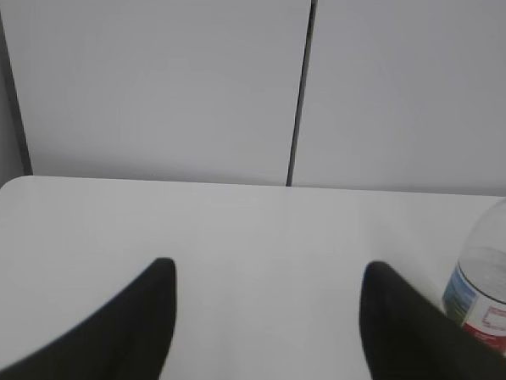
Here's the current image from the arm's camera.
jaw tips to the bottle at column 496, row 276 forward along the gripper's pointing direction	16.4 centimeters
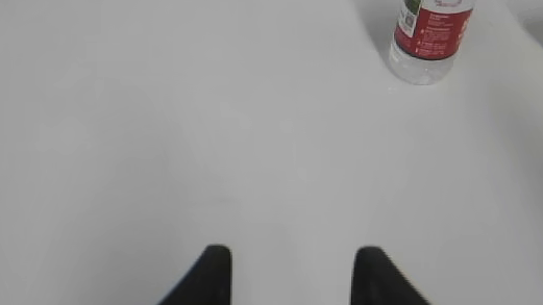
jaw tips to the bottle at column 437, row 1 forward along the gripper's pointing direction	32.7 centimeters
